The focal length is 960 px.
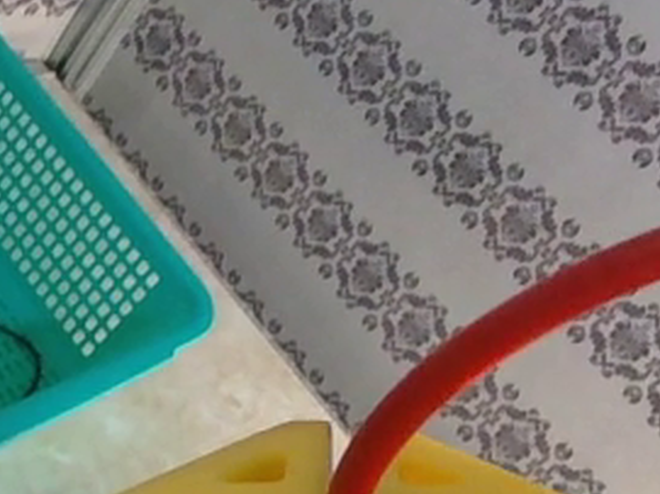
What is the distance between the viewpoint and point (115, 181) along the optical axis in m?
0.637

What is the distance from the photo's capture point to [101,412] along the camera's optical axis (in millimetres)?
650

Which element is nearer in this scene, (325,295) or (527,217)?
(527,217)

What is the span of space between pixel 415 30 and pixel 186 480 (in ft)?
2.342

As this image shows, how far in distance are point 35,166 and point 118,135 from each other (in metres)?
0.289

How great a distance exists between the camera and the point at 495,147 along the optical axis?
75.1cm

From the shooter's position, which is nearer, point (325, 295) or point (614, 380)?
point (614, 380)

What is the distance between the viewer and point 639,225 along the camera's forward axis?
0.708 meters

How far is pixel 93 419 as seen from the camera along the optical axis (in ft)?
2.102

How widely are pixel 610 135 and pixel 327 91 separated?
0.795 feet

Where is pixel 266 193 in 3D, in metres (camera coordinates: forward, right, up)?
(0.867, -0.057, 0.050)

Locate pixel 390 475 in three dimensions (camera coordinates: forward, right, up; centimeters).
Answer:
(8.3, 0.5, -1.9)

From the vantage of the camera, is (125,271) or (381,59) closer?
(125,271)

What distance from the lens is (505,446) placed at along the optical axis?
2.620 feet

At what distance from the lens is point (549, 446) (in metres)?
0.780

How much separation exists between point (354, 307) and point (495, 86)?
0.232 metres

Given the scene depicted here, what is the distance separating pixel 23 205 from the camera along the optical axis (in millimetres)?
662

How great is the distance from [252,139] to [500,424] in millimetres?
324

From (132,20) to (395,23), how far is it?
277 millimetres

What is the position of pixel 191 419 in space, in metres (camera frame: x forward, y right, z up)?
(0.694, -0.098, -0.120)

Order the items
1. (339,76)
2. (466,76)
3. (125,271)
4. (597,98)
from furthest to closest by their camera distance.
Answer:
(339,76)
(466,76)
(597,98)
(125,271)

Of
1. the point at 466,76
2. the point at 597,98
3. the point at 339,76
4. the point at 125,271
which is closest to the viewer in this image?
the point at 125,271

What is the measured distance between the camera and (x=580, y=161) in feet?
2.360
